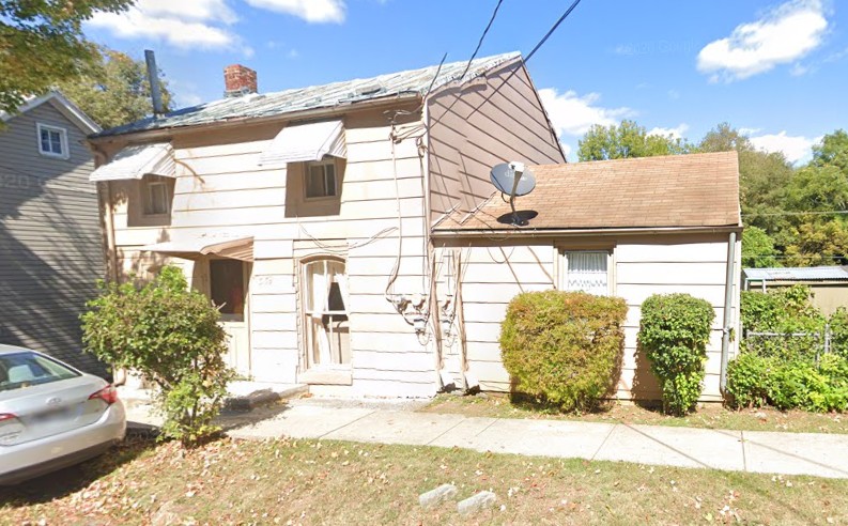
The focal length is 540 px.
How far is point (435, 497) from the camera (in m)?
4.77
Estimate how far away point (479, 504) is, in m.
4.61
